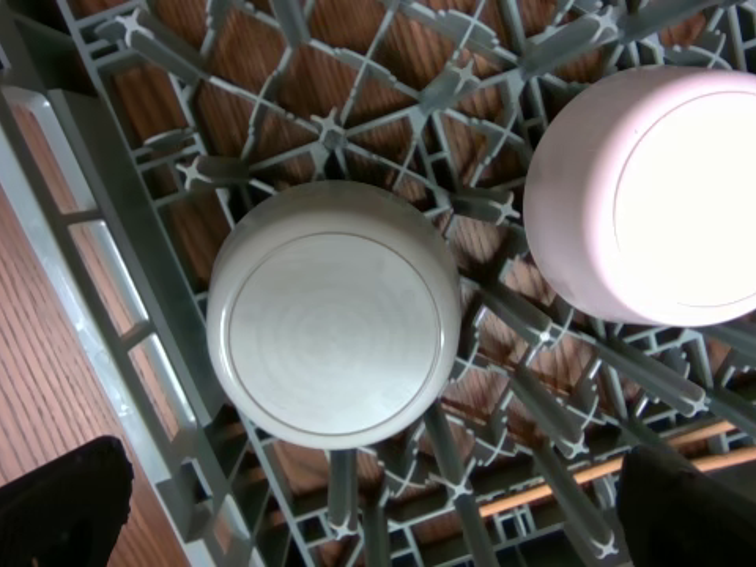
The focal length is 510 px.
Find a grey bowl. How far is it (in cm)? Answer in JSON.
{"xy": [331, 314], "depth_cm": 19.3}
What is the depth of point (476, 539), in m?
0.259
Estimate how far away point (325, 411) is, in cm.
20.1
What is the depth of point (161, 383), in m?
0.228
